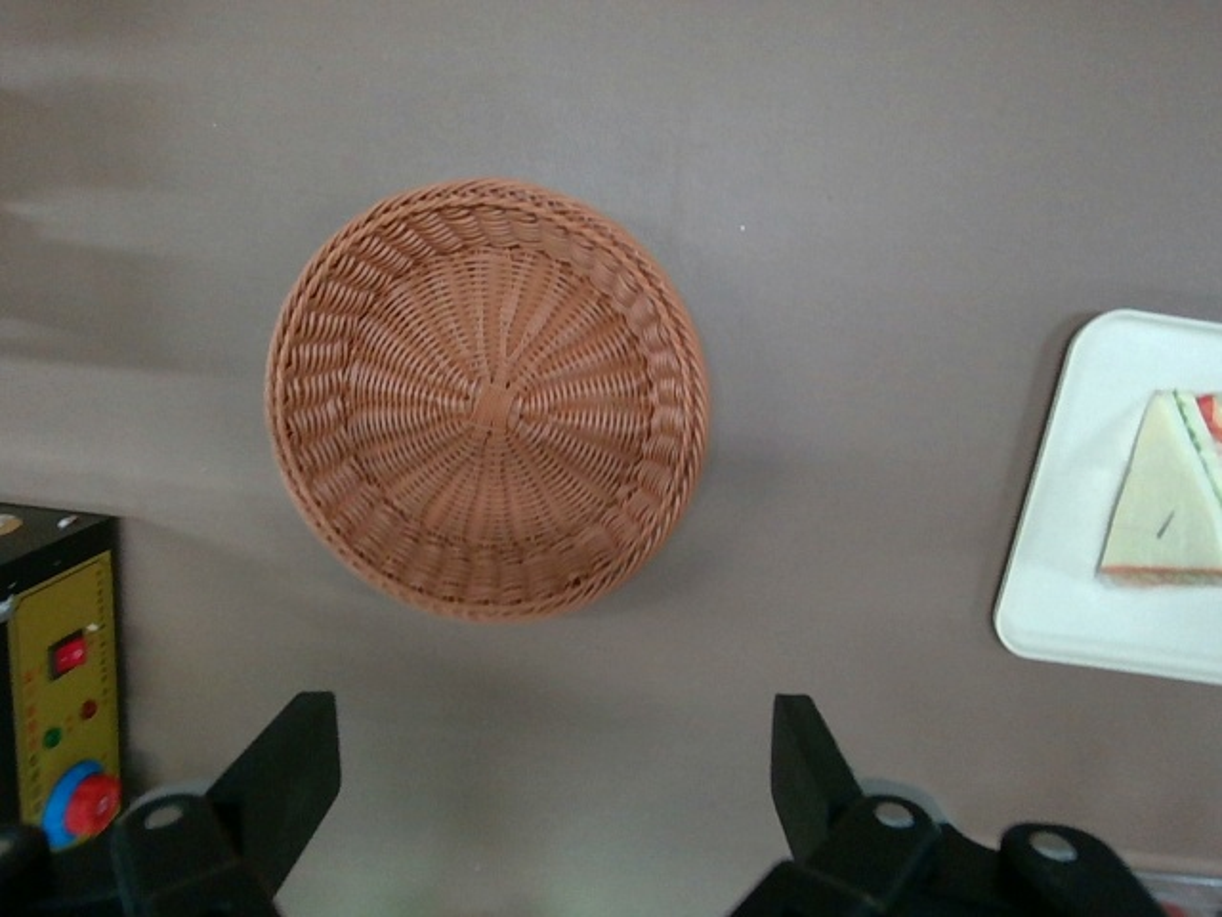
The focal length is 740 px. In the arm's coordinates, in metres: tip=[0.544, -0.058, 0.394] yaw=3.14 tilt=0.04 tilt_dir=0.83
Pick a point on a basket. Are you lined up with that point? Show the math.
Basket: pixel (487, 398)
Where the gripper would land: (609, 439)
Gap right in the picture ≈ -0.086 m
Gap up in the picture ≈ 0.031 m
Picture right, in the arm's axes = (cos(yaw), sin(yaw)) = (cos(3.14), sin(3.14)) = (-1.000, 0.002)
Picture up, in the arm's axes = (-sin(yaw), cos(yaw)) = (-0.002, -1.000)
Move = gap right × picture right + gap up × picture up = -0.086 × (-1.000, 0.002) + 0.031 × (-0.002, -1.000) = (0.086, -0.031) m
Target = tip + move = (0.544, -0.058) + (0.086, -0.031) = (0.630, -0.089) m
Distance to move = √(0.086² + (-0.031)²) = 0.091 m
Lined up (within 0.02 m)? 0.091 ≥ 0.02, so no
